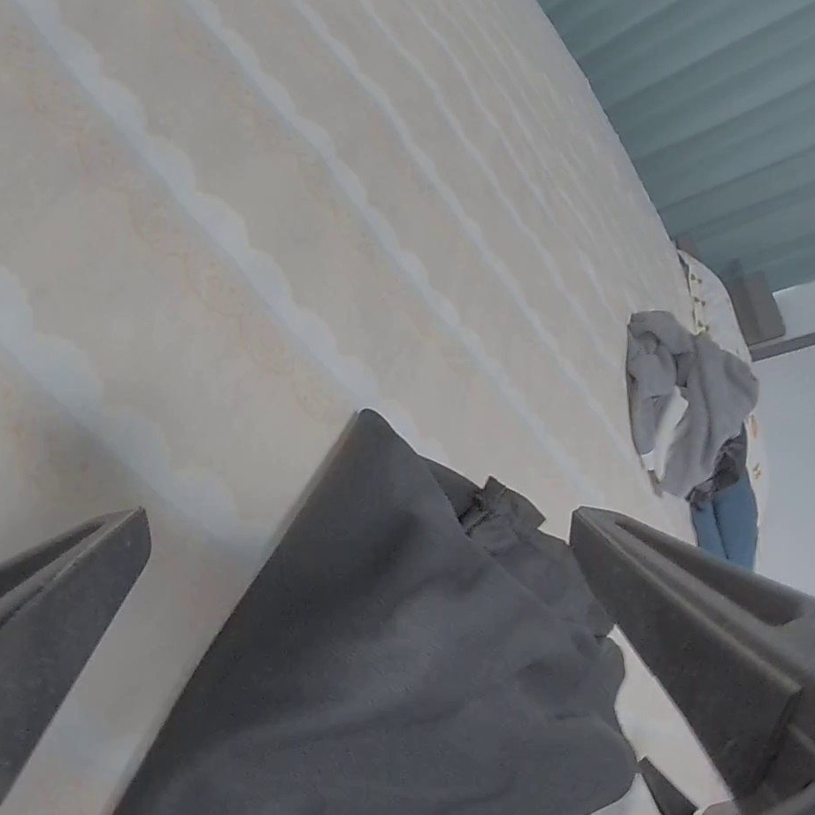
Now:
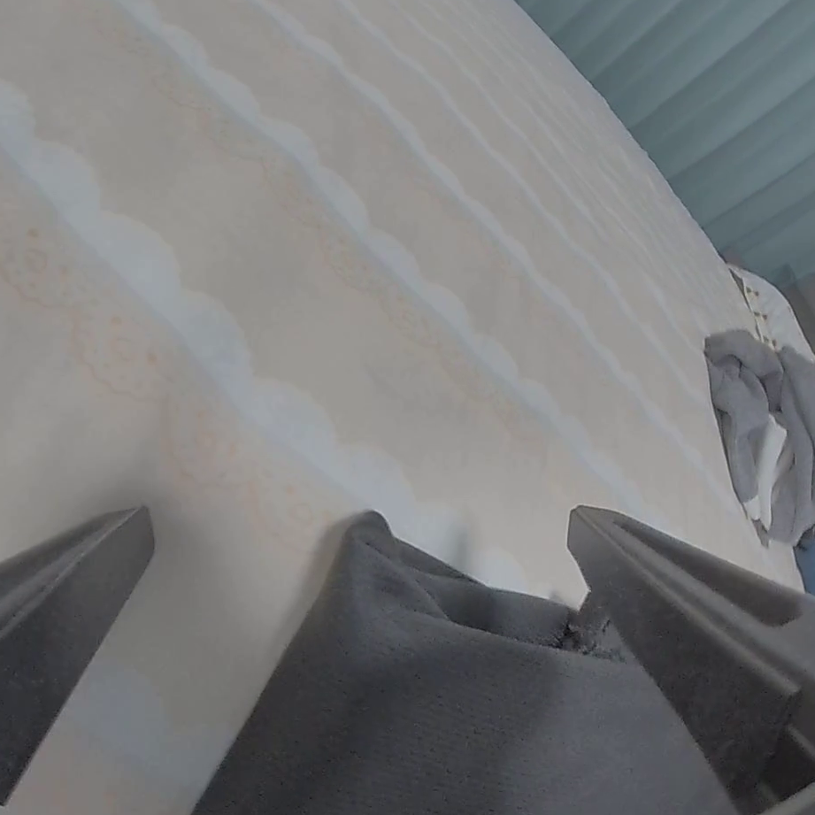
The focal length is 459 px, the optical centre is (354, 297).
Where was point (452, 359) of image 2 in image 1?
[413, 307]
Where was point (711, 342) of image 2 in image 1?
[636, 319]
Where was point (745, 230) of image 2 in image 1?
[703, 220]
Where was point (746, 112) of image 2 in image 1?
[723, 111]
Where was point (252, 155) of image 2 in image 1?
[291, 149]
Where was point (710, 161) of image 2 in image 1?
[681, 147]
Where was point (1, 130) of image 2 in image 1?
[124, 124]
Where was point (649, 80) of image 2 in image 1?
[637, 63]
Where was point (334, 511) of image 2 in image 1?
[334, 398]
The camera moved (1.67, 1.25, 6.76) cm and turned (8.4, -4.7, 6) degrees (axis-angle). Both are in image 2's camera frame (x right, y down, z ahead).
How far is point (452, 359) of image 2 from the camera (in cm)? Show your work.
Match in image 1: (413, 307)
Lens distortion: small
Without the rotation = (413, 307) rotated by (-8.4, 4.7, -6) degrees = (457, 367)
Parallax in y = 367 - 359 = 8 px, too small to triangulate
Depth: about 15.9 cm
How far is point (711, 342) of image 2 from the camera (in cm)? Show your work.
Match in image 1: (636, 319)
Lens distortion: too large to triangulate
Depth: about 41.0 cm
